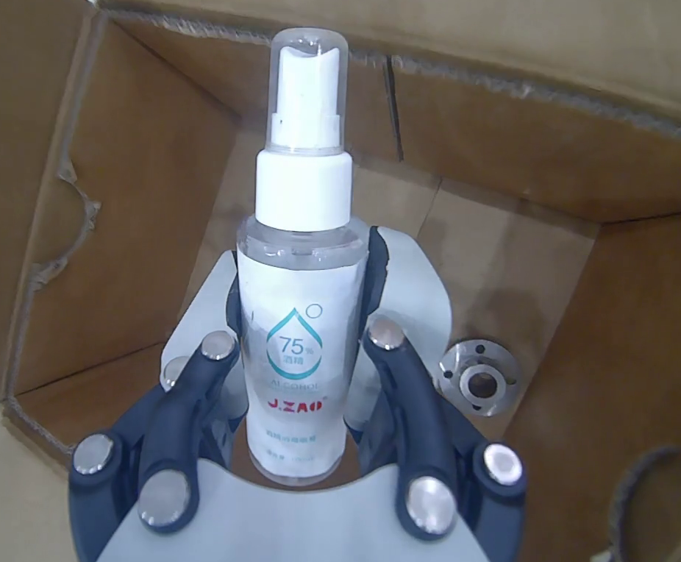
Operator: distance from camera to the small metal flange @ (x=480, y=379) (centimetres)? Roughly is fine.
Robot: The depth is 27 centimetres.
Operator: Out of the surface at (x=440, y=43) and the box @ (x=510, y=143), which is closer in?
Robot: the surface at (x=440, y=43)
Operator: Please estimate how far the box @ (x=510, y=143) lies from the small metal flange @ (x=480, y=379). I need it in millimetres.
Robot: ~174 millimetres
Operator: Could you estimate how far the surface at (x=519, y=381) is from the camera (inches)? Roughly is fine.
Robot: The depth is 11 inches.
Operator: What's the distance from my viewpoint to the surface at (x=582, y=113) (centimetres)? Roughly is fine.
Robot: About 13 centimetres.
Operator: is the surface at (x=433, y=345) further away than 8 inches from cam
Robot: no
